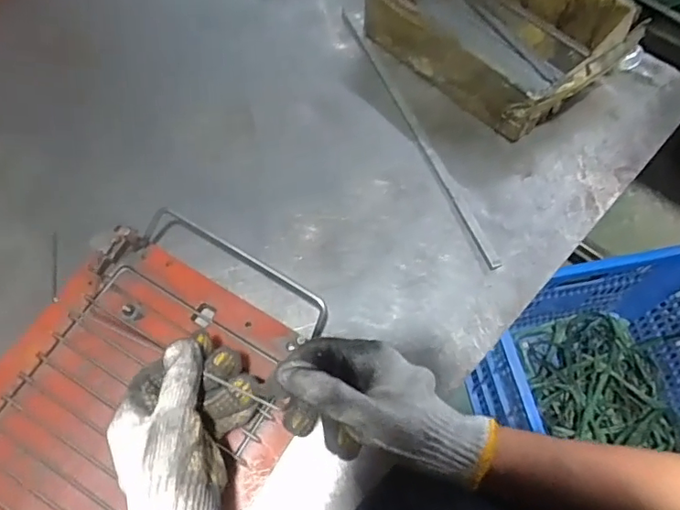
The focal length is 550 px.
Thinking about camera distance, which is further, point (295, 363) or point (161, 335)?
point (161, 335)

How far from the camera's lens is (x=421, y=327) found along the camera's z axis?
49.6 cm

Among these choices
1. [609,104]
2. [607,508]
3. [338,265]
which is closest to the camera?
[607,508]

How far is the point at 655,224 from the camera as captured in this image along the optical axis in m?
1.326

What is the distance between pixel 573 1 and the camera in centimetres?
59.4

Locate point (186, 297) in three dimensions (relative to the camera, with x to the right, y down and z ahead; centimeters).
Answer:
(-13.7, 3.8, 49.0)

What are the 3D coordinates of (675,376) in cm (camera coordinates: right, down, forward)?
(66.7, 24.2, 109.6)

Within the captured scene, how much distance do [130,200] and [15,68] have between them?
0.707ft

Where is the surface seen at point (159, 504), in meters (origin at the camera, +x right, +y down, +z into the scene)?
(-0.105, 0.146, 0.319)

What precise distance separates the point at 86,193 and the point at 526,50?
498 millimetres

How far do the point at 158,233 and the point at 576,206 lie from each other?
0.408 metres

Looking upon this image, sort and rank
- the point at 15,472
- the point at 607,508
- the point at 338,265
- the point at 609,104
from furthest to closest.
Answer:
the point at 609,104 > the point at 338,265 > the point at 15,472 > the point at 607,508

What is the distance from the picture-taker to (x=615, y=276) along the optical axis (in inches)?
42.05

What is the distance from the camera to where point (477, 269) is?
52.2 centimetres

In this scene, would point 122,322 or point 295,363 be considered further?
point 122,322

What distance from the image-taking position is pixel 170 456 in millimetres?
333

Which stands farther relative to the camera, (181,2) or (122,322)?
(181,2)

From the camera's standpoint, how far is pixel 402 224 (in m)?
0.538

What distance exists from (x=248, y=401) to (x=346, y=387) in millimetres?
81

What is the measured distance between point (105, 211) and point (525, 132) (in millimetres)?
435

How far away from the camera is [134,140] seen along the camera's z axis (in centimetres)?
57.6

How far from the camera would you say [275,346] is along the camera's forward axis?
0.470m

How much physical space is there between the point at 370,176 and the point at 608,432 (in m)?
0.810
